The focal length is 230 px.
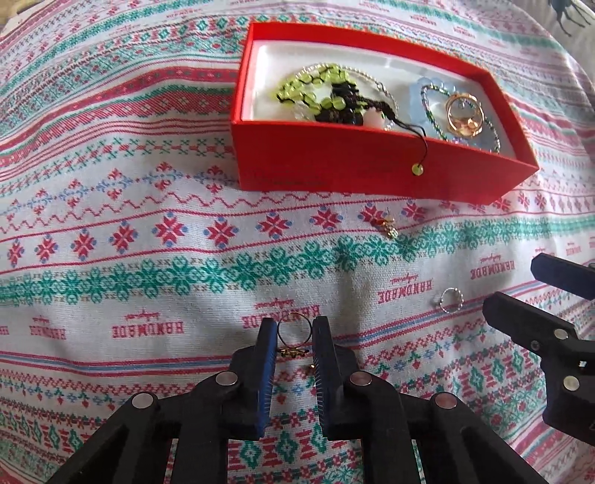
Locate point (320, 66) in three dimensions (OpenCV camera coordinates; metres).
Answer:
(0.014, -0.118, 0.146)

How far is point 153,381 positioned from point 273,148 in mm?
139

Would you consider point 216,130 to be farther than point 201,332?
Yes

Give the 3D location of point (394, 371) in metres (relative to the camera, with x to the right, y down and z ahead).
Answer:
(0.056, 0.070, 0.140)

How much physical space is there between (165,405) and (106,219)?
12.1 centimetres

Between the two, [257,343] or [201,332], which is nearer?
[257,343]

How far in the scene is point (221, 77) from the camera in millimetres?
185

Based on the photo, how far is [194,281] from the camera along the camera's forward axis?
14.0 centimetres

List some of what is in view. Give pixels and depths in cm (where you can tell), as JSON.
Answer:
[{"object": "red box", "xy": [372, 174], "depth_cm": 14.6}, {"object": "gold ring", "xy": [295, 333]}, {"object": "green bead bracelet", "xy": [308, 87]}, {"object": "small gold earring", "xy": [389, 225], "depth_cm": 16.3}, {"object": "small silver ring", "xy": [451, 299]}]

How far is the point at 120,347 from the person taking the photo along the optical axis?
0.123 meters

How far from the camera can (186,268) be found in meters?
0.141

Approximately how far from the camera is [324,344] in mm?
100

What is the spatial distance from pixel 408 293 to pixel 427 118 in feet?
0.363

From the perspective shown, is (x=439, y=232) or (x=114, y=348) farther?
(x=439, y=232)

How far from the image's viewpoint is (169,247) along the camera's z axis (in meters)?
0.141

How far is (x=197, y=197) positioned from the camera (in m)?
0.156

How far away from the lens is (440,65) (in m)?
0.155

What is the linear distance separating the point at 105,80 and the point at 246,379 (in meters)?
0.260
